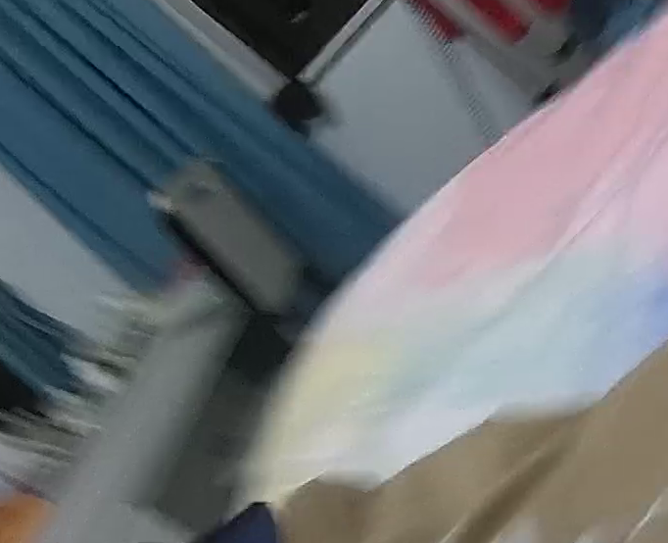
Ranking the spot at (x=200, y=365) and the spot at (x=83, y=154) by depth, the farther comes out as the spot at (x=83, y=154).
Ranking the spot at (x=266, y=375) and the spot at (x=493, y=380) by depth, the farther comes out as the spot at (x=266, y=375).
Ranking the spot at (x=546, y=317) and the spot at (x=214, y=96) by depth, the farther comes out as the spot at (x=214, y=96).
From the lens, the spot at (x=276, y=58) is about 2.0 metres away.
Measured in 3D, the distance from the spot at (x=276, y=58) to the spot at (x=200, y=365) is 0.9 metres.
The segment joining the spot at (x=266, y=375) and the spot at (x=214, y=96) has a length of 0.9 metres.
